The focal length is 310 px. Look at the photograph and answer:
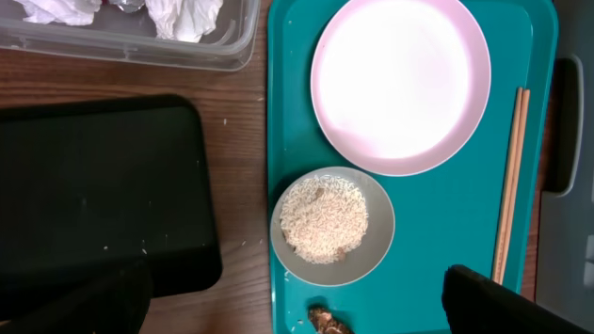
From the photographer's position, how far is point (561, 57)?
0.327m

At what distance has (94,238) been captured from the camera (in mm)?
307

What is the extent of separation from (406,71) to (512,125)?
14.4 centimetres

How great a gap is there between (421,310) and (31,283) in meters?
0.431

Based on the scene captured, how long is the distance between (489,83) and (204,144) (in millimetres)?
296

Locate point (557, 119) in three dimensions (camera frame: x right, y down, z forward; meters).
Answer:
(0.299, -0.054, 0.345)

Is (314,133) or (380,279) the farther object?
(380,279)

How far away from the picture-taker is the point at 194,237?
0.319 metres

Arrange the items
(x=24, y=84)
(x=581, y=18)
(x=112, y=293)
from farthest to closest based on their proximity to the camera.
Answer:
1. (x=581, y=18)
2. (x=24, y=84)
3. (x=112, y=293)

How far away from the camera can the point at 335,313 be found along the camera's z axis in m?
0.358

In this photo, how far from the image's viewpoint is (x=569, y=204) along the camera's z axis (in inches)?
13.29

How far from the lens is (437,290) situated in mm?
370

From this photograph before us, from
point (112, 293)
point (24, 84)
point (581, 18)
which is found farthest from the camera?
point (581, 18)

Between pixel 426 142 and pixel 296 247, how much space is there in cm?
17.9

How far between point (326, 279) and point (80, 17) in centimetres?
31.8

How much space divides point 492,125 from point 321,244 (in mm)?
234

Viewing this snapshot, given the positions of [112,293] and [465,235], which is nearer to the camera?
[112,293]

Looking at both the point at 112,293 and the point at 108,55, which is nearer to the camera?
the point at 112,293

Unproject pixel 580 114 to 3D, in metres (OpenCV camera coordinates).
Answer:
(0.298, -0.055, 0.317)

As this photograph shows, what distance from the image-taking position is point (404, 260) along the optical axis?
0.357 meters

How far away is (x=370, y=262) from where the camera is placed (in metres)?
0.308

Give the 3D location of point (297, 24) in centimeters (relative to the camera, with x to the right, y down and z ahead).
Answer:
(0.1, -13.7, 29.6)

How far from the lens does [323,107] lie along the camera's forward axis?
0.304m
